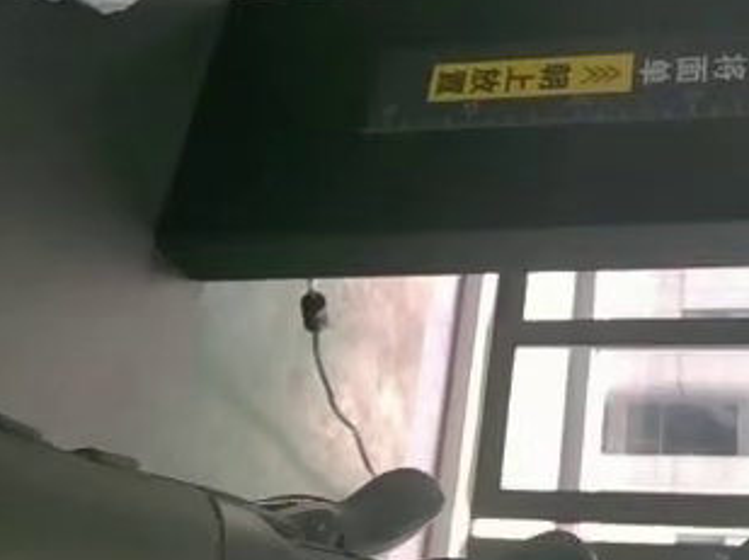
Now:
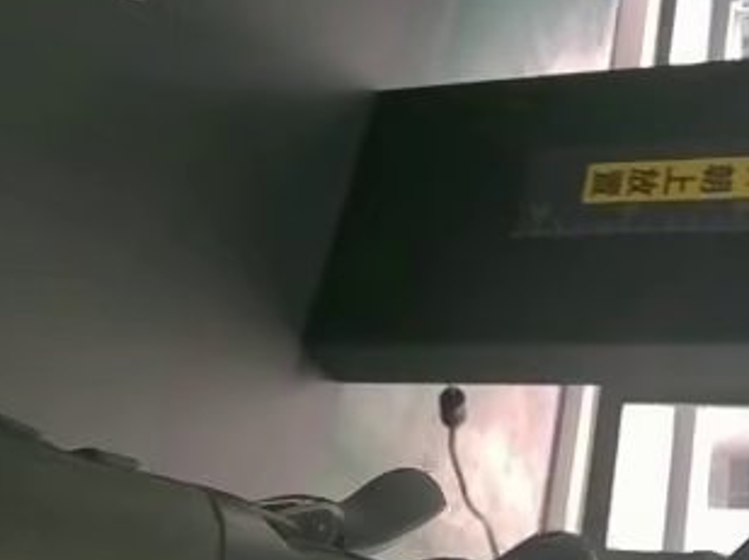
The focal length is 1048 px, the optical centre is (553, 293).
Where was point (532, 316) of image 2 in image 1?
[378, 207]
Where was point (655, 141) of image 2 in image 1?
[498, 42]
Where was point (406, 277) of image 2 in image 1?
[257, 174]
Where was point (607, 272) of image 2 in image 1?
[450, 165]
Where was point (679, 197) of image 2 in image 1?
[519, 94]
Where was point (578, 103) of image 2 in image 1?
[423, 6]
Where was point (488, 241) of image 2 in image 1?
[337, 138]
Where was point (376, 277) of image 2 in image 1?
[229, 175]
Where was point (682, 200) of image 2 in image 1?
[522, 96]
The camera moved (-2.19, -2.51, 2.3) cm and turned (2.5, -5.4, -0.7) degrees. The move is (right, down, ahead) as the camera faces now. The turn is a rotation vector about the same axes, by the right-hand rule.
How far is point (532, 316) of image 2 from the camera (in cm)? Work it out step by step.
Match in image 1: (378, 207)
Lens distortion: small
Corrected for the turn = (378, 207) rotated by (-2.5, 5.4, 0.7) degrees = (479, 252)
Disparity in y = 252 − 316 = -64 px
Pixels from centre = 252 − 293 = -41 px
Depth = (focal length × move down − pixels from centre × move ahead) / disparity = (1048 × (-2.51) − (-41) × 2.3) / (-64) = (-2630.48 − (-94.3)) / (-64) = -2536.18 / (-64) = 39.6 cm
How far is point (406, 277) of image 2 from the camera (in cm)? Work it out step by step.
Match in image 1: (257, 174)
Lens distortion: small
Corrected for the turn = (257, 174) rotated by (-2.5, 5.4, 0.7) degrees = (363, 219)
Disparity in y = 219 − 277 = -58 px
Pixels from centre = 219 − 293 = -74 px
Depth = (focal length × move down − pixels from centre × move ahead) / disparity = (1048 × (-2.51) − (-74) × 2.3) / (-58) = (-2630.48 − (-170.2)) / (-58) = -2460.28 / (-58) = 42.4 cm
